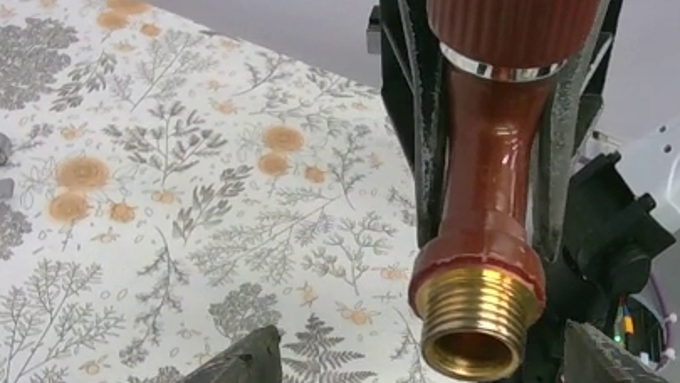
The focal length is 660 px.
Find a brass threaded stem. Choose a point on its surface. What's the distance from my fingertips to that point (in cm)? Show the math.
Where the fingertips would meet: at (422, 346), depth ≈ 14.9 cm
Brass threaded stem: at (479, 311), depth ≈ 12.6 cm
Forward = object depth − fingertip depth = 12.6 − 14.9 = -2.3 cm
Right of the fingertips ≈ 1.1 cm
Down from the fingertips ≈ -1.0 cm
Total distance = √(forward² + right² + down²) = √((-2.3)² + 1.1² + (-1.0)²) = 2.7 cm
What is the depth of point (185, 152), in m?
0.594
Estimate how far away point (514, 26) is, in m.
0.127
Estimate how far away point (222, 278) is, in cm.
51.4
